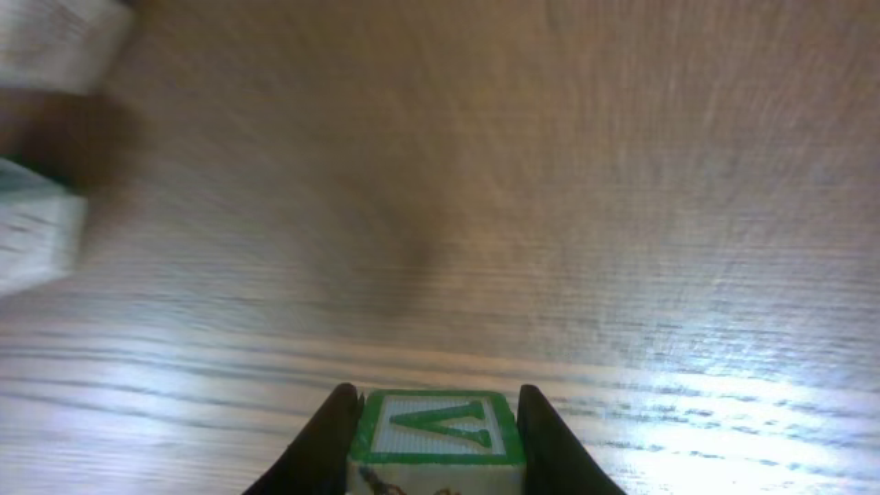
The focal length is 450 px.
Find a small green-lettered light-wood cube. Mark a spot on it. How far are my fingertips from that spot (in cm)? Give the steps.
Where the fingertips would meet: pixel (435, 410), depth ≈ 9.5 cm
Small green-lettered light-wood cube: pixel (435, 446), depth ≈ 7.0 cm
Forward = object depth - fingertip depth = 7.0 - 9.5 = -2.5 cm
Right of the fingertips ≈ 0.0 cm
Down from the fingertips ≈ -0.3 cm
Distance = √(forward² + right² + down²) = √((-2.5)² + 0.0² + (-0.3)²) = 2.5 cm
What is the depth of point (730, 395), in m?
0.127
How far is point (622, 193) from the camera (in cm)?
11.7
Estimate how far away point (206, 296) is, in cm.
14.2
